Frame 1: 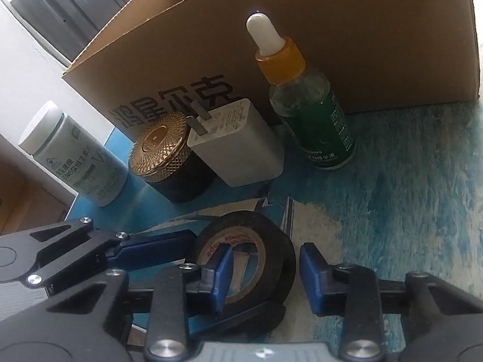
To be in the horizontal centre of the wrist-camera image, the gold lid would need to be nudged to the right.
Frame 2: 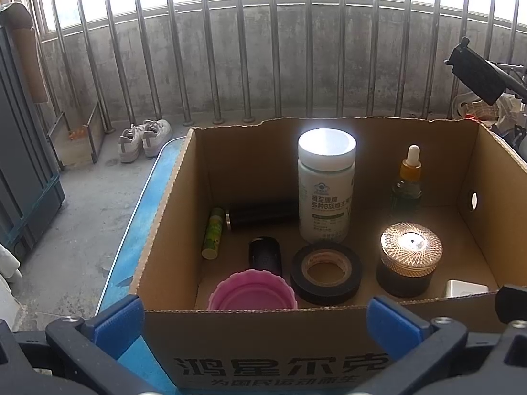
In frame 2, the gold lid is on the right.
